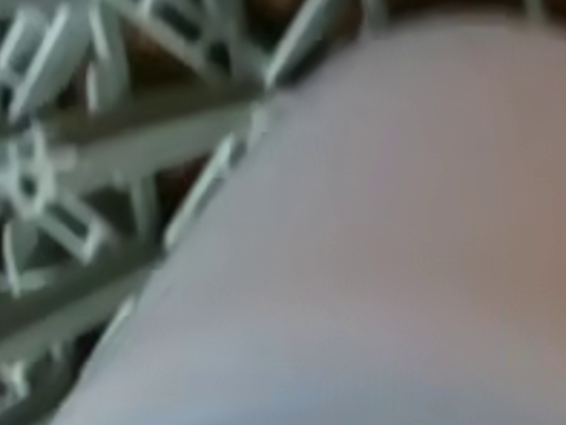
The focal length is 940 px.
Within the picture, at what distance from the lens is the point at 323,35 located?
0.749ft

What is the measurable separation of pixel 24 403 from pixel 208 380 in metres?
0.214

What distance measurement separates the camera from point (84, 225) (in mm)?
271

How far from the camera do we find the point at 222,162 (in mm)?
242

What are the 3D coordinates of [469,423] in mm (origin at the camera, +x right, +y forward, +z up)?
(13, 63, -14)

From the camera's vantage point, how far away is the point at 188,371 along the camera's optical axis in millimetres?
70

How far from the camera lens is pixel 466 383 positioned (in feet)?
0.209

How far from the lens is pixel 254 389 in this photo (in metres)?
0.067

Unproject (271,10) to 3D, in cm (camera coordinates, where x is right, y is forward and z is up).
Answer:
(-0.2, 23.4, 5.0)

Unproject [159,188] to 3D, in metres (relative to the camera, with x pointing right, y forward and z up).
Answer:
(-0.031, 0.259, 0.007)

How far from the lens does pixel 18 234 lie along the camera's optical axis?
272mm

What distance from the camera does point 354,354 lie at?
0.066 m

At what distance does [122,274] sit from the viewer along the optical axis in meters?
0.241
